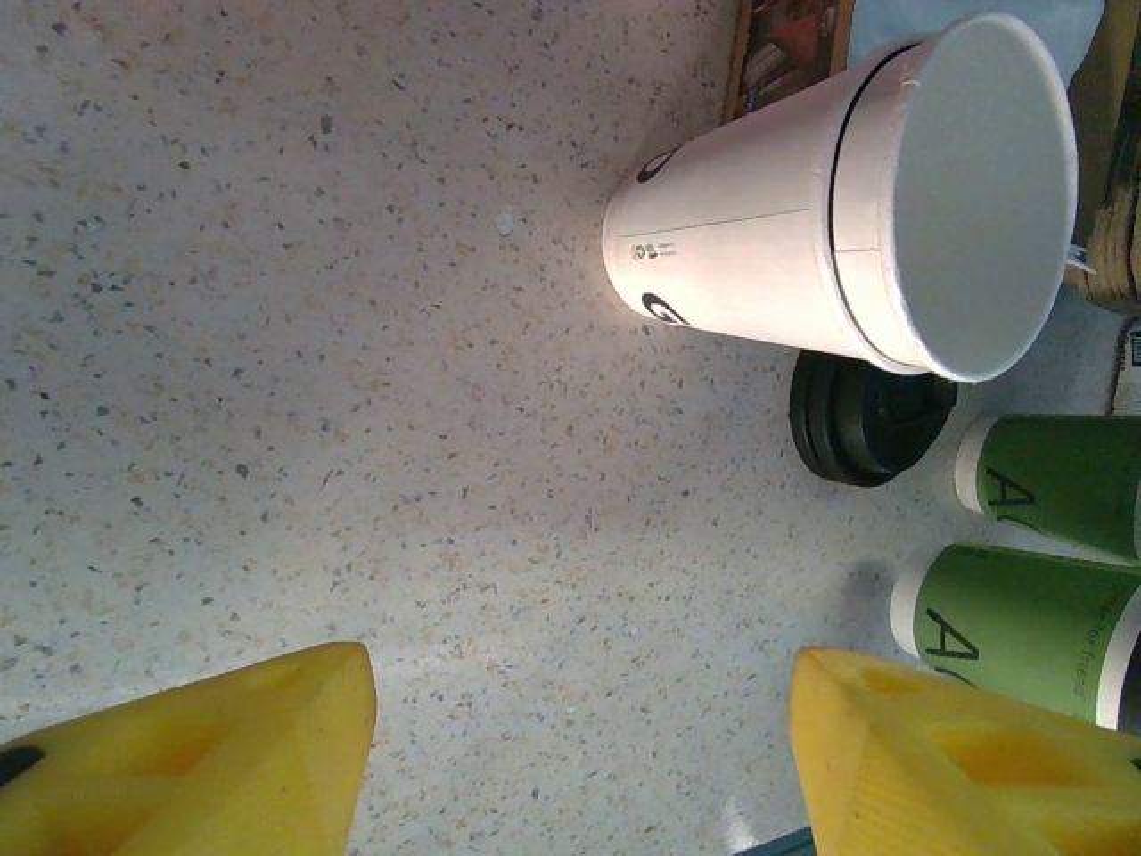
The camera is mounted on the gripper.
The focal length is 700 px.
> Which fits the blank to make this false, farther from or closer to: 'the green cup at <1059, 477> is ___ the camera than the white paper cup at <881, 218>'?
closer to
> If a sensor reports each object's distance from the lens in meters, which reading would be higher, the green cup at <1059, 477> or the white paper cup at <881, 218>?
the green cup
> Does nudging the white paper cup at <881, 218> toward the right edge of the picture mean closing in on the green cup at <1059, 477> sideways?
yes
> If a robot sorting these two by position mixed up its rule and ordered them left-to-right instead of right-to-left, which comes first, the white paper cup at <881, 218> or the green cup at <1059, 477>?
the white paper cup
